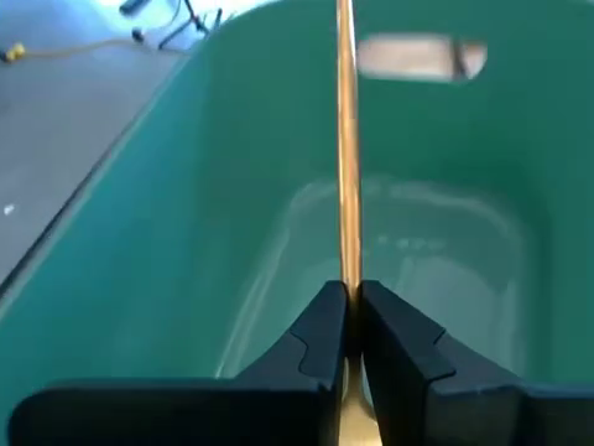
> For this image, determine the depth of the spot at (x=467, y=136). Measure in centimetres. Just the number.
20.7
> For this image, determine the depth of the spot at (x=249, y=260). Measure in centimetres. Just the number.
23.8
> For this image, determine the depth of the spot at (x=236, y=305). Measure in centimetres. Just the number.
22.9
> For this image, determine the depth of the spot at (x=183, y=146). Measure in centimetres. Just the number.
17.5
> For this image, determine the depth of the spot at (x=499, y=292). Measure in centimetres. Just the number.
20.7
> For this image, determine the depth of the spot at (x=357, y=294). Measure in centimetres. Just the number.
10.3
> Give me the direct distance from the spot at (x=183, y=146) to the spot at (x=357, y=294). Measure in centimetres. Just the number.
10.9
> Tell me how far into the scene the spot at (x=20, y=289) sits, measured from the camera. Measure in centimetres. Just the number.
12.2
